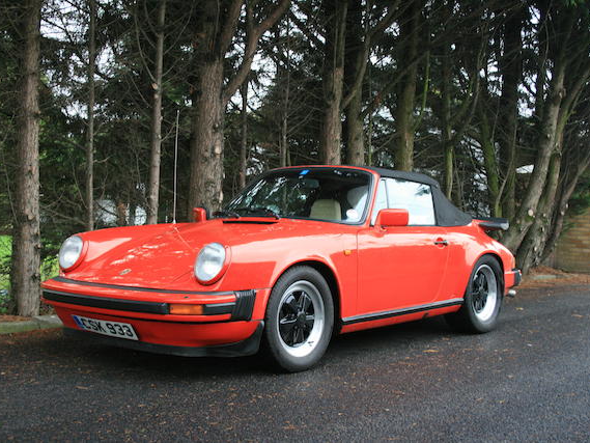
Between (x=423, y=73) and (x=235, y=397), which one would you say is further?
(x=423, y=73)

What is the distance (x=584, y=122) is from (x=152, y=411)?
14.0 metres

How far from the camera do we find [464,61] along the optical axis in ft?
40.3

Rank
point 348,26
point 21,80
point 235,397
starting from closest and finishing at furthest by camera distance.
point 235,397 → point 21,80 → point 348,26

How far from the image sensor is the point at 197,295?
3.42m

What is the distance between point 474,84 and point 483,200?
433 centimetres

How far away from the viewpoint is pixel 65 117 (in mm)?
8647

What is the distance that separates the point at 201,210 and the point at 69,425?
2.54 m

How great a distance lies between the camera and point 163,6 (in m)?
7.44

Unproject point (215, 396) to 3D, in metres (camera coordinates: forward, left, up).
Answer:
(3.36, 0.46, -1.01)

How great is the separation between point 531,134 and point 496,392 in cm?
1193

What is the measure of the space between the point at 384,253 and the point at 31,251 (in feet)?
12.7

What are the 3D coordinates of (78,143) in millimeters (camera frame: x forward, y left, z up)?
(8563, 3189, 1144)

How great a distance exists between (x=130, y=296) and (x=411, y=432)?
1777 millimetres

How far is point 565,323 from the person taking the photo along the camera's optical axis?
6322 millimetres

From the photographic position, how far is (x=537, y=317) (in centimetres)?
666

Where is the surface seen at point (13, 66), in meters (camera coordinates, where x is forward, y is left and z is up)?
(7.88, 3.81, 2.09)

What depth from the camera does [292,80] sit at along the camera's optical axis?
10.5 m

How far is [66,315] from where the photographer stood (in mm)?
3872

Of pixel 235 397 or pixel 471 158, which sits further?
pixel 471 158

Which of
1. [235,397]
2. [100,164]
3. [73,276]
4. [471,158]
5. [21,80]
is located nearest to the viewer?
[235,397]

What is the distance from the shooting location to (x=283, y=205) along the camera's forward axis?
4.89 meters
